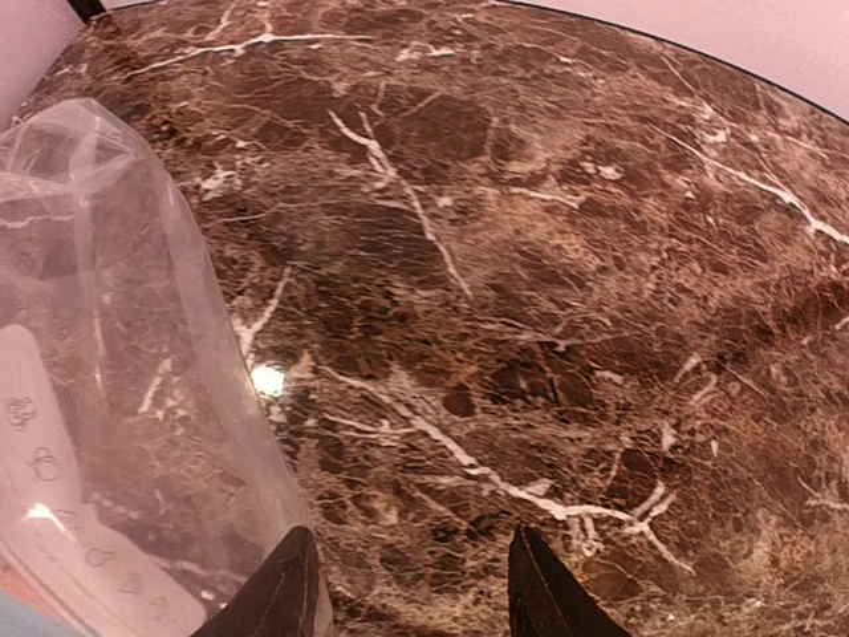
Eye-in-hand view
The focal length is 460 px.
How far laterally do the gripper fingers have to travel to be aligned with the bag at (113, 385) (inches)? No need to be exact.
Answer: 7 inches left
Guess how far the bag at (113, 385) is from the lens. (in inches) No need to be exact.
Answer: 9 inches
